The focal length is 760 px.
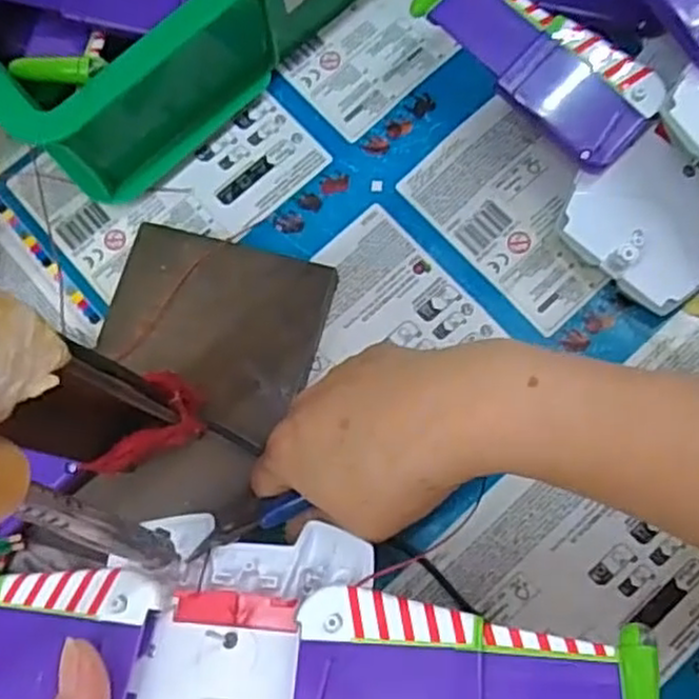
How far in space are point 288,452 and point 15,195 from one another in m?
0.222

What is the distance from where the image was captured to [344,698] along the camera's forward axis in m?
0.257

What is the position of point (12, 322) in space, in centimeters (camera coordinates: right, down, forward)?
(-7.1, -0.6, 16.2)

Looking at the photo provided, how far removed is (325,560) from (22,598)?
0.115 m

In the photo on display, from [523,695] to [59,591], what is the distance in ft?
0.572

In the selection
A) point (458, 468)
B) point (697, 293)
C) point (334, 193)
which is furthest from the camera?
point (334, 193)

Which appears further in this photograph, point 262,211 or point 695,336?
point 262,211

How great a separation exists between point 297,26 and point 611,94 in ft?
0.537

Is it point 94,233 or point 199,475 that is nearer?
point 199,475

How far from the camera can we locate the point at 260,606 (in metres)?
0.288

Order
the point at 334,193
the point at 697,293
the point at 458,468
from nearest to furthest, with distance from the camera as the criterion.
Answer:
the point at 458,468, the point at 697,293, the point at 334,193

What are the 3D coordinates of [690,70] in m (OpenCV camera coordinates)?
(0.148, -0.121, 0.322)

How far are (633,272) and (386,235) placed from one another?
4.71 inches

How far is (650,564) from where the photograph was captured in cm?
33.3

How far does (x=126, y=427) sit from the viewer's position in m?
0.316

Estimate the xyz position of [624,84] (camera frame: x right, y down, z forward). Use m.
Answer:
(0.125, -0.120, 0.338)

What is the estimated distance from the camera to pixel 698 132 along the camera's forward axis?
31.1 cm

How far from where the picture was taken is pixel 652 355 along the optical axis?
346 mm

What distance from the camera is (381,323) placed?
1.216 feet

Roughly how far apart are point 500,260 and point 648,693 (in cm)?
20.3

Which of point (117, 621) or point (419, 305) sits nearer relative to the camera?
point (117, 621)

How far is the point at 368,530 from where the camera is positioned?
0.934ft

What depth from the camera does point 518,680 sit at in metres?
0.251
